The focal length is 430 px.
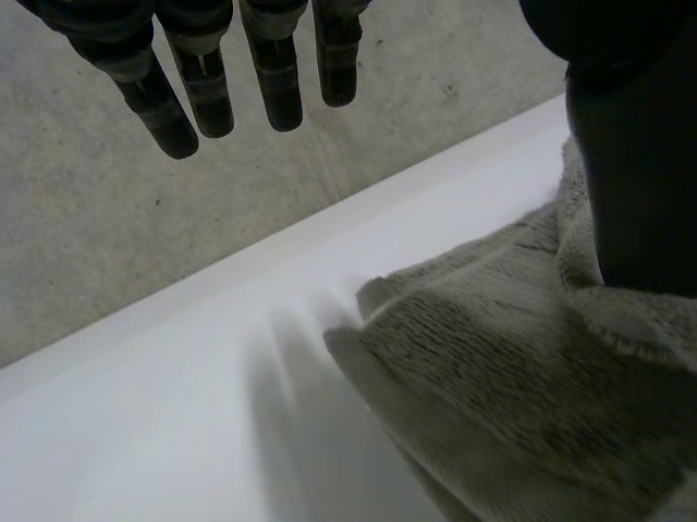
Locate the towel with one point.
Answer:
(512, 401)

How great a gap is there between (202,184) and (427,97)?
326 millimetres

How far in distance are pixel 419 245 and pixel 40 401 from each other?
1.100 ft

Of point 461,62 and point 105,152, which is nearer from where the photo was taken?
point 105,152

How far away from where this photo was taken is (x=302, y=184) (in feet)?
1.867

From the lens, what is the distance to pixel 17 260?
49.6 centimetres

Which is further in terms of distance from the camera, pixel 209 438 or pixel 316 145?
pixel 316 145

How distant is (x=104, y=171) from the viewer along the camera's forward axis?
50.0 centimetres

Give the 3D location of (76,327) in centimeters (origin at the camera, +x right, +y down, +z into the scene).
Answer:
(-34.0, 7.9, 52.9)

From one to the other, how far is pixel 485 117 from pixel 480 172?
9.02 inches

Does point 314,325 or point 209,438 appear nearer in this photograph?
point 209,438

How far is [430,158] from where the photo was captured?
59.9 centimetres

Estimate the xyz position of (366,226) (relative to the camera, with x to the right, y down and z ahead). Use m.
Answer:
(0.017, -0.038, 0.432)

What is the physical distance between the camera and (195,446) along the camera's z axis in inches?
8.54

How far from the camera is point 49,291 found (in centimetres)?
51.3

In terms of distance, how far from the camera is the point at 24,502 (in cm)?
23.2

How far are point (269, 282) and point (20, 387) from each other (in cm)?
26.1

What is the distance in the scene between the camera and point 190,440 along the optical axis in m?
0.222
